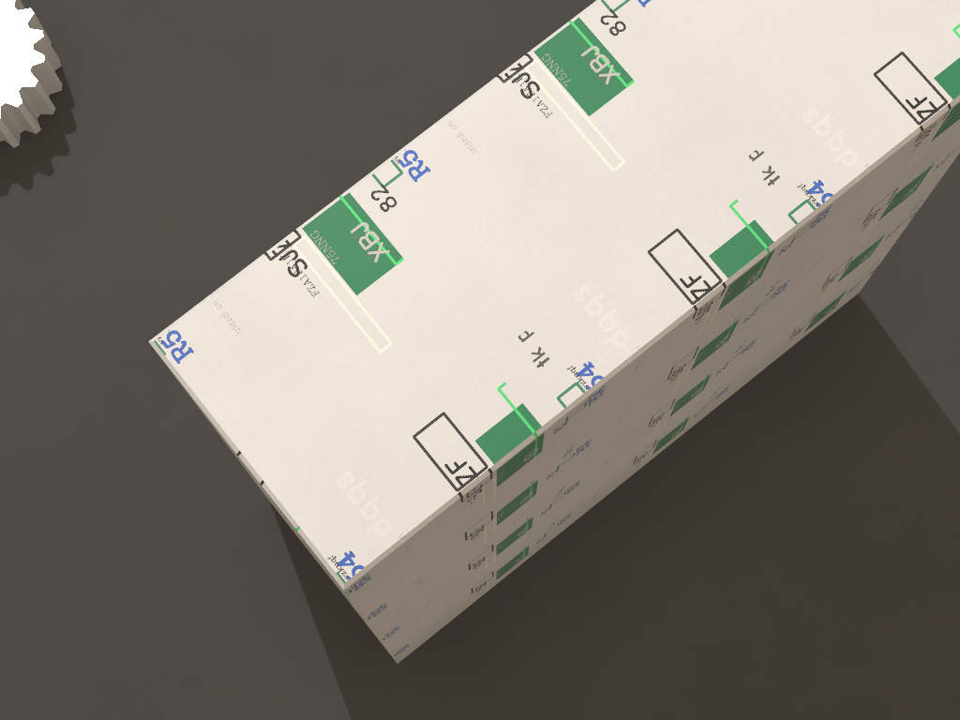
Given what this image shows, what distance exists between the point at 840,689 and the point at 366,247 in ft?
0.789

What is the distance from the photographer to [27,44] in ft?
1.831

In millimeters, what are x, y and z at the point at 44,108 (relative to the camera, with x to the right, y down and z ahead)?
(-126, -73, 573)

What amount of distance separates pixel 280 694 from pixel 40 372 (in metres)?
0.114

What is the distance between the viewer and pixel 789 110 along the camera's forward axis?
36.8cm

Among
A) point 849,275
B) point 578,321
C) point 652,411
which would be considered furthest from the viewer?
point 849,275

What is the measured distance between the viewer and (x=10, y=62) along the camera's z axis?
557 mm

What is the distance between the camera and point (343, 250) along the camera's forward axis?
36.3 centimetres

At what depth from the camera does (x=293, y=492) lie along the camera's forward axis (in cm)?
35.3

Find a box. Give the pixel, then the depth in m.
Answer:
[566, 280], 0.361 m

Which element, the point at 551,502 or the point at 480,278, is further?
the point at 551,502

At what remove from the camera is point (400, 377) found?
1.173ft

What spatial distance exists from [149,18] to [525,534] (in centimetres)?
20.4

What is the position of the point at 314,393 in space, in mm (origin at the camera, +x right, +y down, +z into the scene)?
(-30, 6, 357)

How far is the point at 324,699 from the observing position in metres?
0.541

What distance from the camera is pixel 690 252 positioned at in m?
0.362

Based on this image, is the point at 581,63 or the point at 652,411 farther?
the point at 652,411

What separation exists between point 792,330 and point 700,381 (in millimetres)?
61
